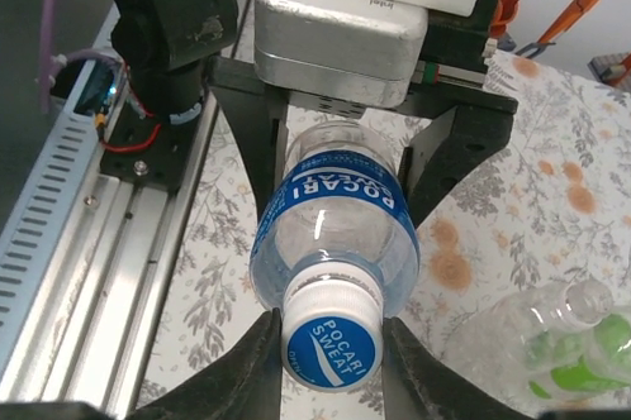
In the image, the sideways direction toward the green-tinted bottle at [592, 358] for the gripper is right.
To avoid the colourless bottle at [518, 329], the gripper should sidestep left.
